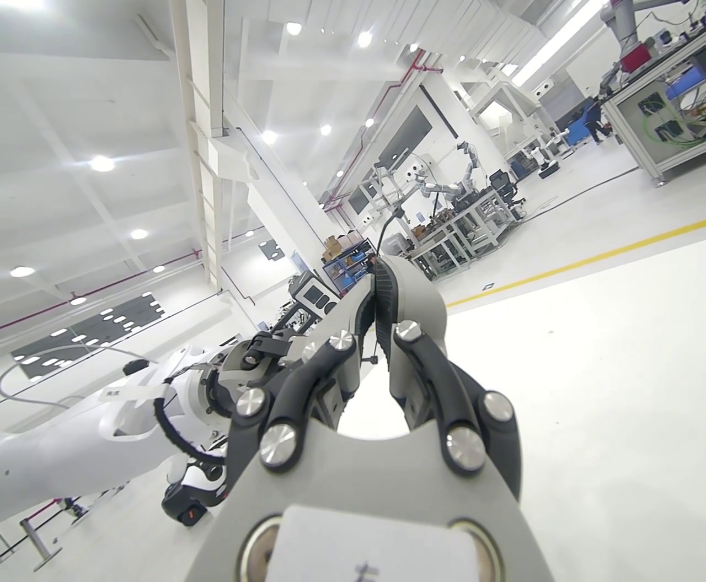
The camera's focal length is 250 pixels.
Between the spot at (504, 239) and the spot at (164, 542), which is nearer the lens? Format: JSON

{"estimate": "spot at (164, 542)"}

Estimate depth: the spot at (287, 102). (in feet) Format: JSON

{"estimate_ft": 17.5}

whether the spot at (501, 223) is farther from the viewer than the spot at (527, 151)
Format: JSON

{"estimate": false}

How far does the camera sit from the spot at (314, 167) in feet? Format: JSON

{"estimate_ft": 22.9}

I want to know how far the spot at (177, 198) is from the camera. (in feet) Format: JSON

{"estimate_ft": 19.0}

